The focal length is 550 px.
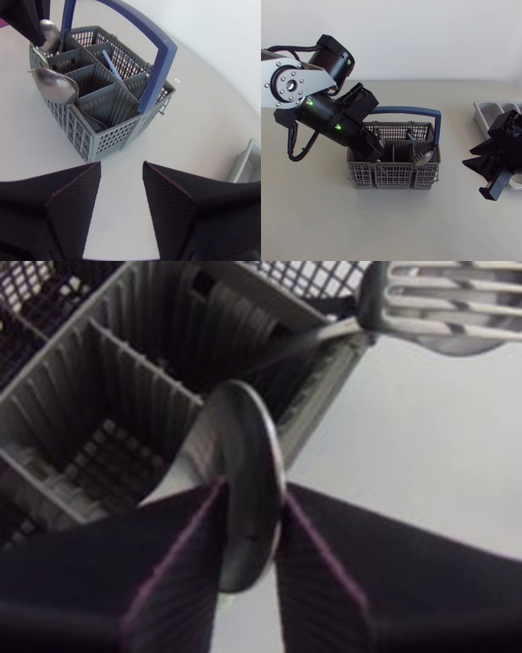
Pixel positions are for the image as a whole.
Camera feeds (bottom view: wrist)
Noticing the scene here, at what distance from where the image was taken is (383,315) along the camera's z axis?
0.15 m

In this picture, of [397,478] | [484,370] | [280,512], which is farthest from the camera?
[484,370]

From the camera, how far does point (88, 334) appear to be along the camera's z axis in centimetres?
16.8

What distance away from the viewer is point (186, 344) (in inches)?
9.02

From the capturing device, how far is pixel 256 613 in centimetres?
26.0

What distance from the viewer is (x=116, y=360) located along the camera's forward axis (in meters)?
0.18

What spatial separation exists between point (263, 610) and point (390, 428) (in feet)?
0.40

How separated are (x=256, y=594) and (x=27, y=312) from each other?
179mm

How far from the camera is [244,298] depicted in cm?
19.4

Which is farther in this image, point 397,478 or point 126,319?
point 397,478

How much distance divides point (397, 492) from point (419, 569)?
0.24 metres

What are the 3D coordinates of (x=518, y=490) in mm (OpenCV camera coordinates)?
(154, 26, 304)

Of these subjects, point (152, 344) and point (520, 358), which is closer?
point (152, 344)

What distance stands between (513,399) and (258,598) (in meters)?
0.20

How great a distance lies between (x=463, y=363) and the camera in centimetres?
31.8

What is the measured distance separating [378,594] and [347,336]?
0.14 m

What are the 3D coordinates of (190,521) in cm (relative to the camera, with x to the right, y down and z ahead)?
(-1.0, 1.0, 8.0)

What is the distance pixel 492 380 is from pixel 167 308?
0.21m

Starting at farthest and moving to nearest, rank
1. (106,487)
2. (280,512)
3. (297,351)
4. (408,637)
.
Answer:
1. (106,487)
2. (297,351)
3. (280,512)
4. (408,637)

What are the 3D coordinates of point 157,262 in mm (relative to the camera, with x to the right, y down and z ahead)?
(-36, -67, 178)

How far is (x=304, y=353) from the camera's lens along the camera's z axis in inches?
7.43

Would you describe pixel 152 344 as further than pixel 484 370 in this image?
No

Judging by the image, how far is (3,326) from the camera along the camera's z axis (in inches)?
9.13
